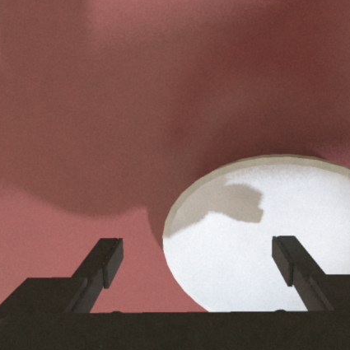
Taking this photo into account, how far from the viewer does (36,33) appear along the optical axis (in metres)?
0.16

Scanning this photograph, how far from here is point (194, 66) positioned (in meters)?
0.14

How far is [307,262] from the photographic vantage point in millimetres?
119

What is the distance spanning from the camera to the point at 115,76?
0.517 ft

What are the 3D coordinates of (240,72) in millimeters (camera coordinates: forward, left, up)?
(141, -26, 41)

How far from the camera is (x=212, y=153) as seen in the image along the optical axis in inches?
6.52

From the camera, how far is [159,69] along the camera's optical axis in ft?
0.49

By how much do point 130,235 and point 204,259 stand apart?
50 millimetres

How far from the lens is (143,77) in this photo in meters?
0.15

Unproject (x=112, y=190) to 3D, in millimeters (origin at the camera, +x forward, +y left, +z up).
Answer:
(196, 34, -9)

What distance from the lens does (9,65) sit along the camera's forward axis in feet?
0.56

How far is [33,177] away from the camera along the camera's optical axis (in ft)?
0.68

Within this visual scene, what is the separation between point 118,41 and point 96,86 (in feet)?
0.08

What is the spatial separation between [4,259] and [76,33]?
18.4cm

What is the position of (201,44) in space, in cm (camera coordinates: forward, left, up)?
(14.0, -1.1, 5.1)

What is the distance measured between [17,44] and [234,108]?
3.95 inches

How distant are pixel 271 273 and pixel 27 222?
0.15 metres
